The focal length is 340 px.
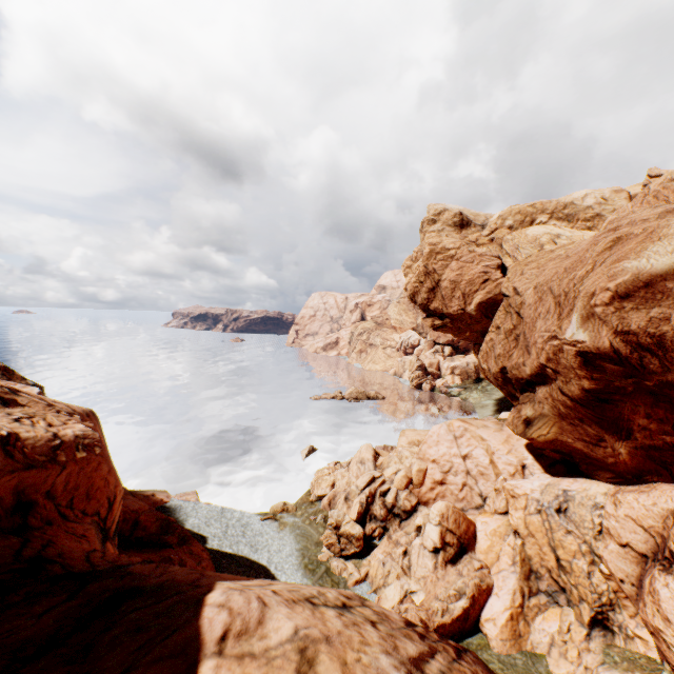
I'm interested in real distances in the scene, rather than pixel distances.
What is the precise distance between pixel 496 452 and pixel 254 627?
2697 cm

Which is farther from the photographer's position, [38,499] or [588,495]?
[588,495]

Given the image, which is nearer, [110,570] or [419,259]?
[110,570]

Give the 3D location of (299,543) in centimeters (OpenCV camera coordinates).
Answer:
(-314, 1739, 2831)

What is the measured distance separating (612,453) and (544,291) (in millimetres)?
10041

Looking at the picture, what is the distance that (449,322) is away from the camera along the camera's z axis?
2318 inches

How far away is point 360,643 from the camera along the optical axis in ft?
17.9

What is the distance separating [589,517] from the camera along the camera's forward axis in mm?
19938

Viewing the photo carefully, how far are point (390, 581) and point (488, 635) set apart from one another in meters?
6.54

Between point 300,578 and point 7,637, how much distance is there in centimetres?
2293

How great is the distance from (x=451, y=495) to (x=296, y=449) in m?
25.1

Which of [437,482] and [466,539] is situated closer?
[466,539]

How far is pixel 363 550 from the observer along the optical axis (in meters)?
28.1

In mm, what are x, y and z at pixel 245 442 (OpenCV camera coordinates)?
(-13592, 15791, 50281)

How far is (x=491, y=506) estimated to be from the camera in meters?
27.4

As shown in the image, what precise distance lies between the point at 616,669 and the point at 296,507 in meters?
25.2

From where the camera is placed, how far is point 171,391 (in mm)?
75688

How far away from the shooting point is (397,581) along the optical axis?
79.2ft

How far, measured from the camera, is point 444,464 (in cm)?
3047

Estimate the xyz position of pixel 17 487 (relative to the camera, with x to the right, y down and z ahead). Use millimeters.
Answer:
(-9106, 4276, 9602)

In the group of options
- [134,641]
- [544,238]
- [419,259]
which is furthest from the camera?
[419,259]

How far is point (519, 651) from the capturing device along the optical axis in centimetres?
2017

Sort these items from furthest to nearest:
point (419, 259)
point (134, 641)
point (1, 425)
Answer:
1. point (419, 259)
2. point (1, 425)
3. point (134, 641)
